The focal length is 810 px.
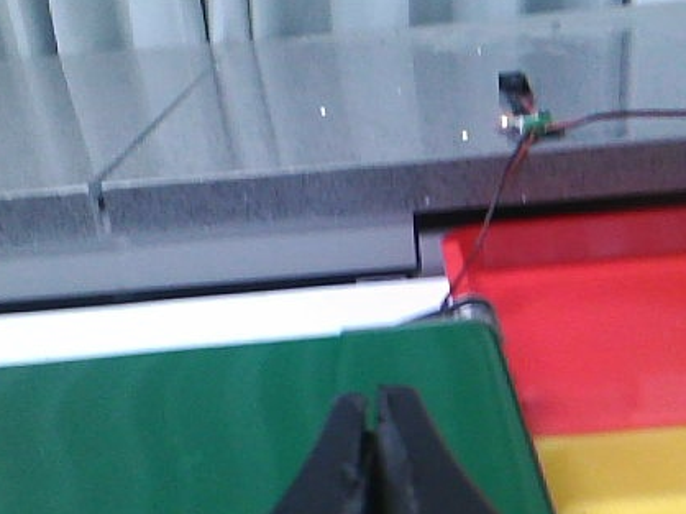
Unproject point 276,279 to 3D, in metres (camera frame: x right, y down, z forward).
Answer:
(-0.051, 0.018, 0.623)

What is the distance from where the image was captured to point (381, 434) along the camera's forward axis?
0.099 m

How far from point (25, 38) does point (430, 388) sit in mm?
1056

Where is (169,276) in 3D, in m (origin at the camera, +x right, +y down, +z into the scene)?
(-0.132, 0.015, 0.621)

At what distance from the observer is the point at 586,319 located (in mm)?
527

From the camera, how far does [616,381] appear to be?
0.461m

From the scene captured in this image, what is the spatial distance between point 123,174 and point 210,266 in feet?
0.304

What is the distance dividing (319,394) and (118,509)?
0.095 meters

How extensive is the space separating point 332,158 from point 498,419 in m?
0.304

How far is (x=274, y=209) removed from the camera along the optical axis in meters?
0.579

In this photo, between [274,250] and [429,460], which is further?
[274,250]

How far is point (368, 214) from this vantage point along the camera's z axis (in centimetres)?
58.0

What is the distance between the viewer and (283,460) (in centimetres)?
32.0

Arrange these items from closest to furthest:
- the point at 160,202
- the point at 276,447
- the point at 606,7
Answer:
the point at 276,447 < the point at 160,202 < the point at 606,7

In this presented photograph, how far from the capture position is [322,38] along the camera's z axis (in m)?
1.094

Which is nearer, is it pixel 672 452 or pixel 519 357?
pixel 672 452

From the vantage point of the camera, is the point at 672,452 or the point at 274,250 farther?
the point at 274,250

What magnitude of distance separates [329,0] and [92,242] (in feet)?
2.423

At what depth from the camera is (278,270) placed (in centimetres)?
61.8

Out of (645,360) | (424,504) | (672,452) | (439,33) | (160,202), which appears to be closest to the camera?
(424,504)

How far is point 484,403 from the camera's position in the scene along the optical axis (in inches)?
13.24

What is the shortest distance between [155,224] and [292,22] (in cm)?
70.1

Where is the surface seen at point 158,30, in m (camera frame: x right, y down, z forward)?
(-0.268, -0.329, 1.179)
